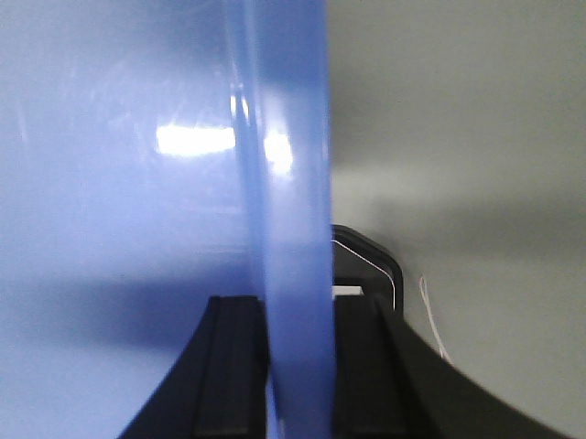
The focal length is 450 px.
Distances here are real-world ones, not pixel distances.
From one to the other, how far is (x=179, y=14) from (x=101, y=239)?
0.070m

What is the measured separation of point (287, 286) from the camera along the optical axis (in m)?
0.093

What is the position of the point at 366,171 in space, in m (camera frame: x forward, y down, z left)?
(0.996, -0.073, -0.167)

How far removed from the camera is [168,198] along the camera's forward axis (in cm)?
13.1

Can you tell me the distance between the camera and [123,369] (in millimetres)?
152

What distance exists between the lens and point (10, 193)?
0.135 metres

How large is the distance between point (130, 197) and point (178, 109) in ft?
0.098

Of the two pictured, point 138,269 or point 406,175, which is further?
point 406,175

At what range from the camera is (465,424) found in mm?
64

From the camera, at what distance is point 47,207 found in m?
0.136

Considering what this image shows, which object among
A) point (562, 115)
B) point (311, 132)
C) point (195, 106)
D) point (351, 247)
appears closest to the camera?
point (311, 132)

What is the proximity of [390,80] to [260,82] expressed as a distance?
3.001 feet

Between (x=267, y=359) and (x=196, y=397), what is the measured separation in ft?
0.082

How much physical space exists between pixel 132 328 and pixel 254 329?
2.80 inches

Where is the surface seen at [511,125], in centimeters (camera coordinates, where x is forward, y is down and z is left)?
(90.5, -15.9, -44.2)

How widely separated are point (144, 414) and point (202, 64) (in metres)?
0.088

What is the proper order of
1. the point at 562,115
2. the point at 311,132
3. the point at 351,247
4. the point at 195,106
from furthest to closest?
the point at 351,247
the point at 562,115
the point at 195,106
the point at 311,132

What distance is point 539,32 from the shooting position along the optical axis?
3.185 ft

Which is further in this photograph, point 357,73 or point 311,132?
point 357,73

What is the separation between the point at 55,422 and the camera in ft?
0.523

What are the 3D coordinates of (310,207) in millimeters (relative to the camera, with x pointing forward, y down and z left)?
(89, 1, -4)

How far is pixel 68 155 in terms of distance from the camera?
0.430 ft

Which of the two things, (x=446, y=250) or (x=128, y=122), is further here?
(x=446, y=250)
